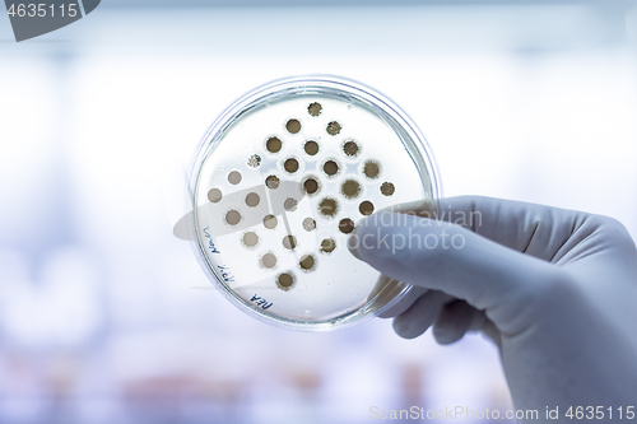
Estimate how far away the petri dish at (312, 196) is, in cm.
31.4
